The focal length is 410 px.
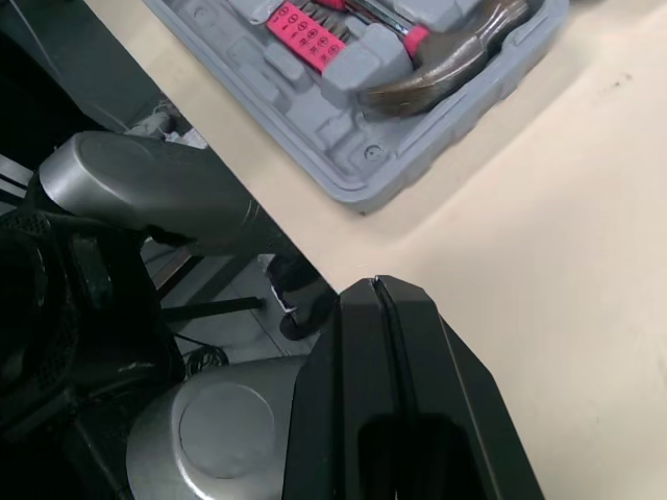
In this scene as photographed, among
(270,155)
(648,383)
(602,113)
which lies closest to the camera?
(648,383)

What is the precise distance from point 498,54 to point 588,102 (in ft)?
0.130

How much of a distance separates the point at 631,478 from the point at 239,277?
3.098 feet

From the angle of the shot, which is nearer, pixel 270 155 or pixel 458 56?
pixel 458 56

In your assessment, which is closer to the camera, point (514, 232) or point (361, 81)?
point (514, 232)

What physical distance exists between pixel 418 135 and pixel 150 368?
22.0 centimetres

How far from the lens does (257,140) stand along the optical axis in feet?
0.654

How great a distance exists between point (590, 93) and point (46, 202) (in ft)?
1.175

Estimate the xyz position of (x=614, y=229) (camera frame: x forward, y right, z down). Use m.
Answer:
(0.144, 0.100, -0.008)

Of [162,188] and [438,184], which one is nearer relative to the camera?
[438,184]

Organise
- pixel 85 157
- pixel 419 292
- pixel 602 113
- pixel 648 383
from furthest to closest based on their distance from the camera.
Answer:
pixel 85 157, pixel 602 113, pixel 648 383, pixel 419 292

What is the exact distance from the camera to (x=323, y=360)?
0.069m

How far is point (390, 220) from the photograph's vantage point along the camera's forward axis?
6.65 inches

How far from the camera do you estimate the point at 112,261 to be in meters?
0.269

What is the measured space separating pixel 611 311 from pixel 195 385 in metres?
0.211

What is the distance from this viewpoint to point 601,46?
0.531 feet

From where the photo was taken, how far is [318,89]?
0.186m

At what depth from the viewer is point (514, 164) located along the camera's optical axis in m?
0.160

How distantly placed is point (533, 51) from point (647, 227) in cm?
7.7

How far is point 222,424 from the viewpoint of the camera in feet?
0.752

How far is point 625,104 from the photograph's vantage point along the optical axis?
0.504 ft

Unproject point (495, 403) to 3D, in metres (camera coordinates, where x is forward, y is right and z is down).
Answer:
(0.061, 0.025, 0.023)

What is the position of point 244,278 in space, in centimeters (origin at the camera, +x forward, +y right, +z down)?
(100.6, -22.0, 6.8)
